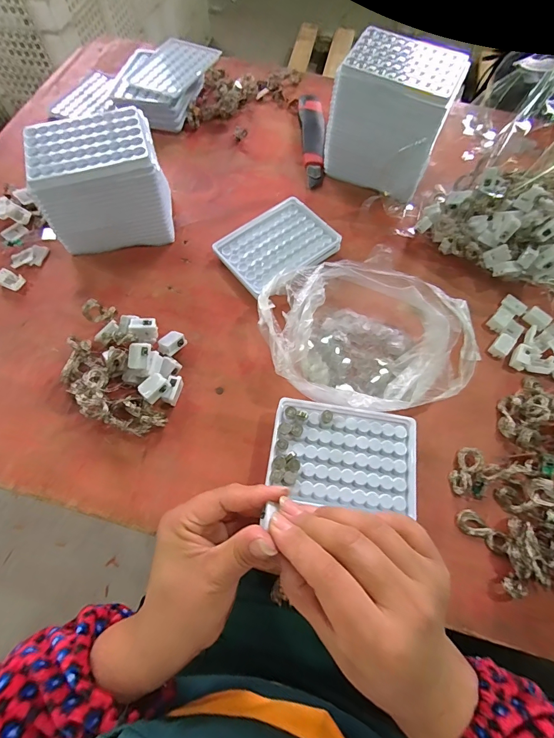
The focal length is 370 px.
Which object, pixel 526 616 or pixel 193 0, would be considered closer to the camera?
pixel 526 616

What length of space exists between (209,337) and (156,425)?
113 millimetres

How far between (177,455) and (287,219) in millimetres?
313

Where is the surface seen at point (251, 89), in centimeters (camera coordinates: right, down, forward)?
(-4.0, -44.3, 58.3)

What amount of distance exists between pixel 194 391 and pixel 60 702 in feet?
0.808

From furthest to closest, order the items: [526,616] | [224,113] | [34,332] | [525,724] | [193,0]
[193,0]
[224,113]
[34,332]
[526,616]
[525,724]

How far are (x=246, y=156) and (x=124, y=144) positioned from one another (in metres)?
0.192

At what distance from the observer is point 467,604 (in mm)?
317

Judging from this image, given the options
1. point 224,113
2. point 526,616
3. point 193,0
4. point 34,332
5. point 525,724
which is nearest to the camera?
point 525,724

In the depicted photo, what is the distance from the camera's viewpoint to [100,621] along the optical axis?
262mm

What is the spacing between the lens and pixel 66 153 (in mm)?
386

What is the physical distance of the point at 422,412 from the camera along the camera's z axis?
0.387 meters

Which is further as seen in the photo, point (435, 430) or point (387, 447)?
point (435, 430)

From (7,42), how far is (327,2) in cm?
158.0

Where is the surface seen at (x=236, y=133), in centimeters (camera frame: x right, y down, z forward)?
(-5.9, -33.7, 52.8)

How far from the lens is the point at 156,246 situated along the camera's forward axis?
0.462m

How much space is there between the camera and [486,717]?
20.5cm

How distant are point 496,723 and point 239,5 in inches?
96.24

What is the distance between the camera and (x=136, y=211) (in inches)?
16.57

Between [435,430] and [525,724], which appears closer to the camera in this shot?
[525,724]

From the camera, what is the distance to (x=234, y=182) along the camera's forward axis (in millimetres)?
508

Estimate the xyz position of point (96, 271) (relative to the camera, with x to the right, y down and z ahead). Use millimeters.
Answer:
(-220, -119, 450)

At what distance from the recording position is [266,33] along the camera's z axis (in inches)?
67.78
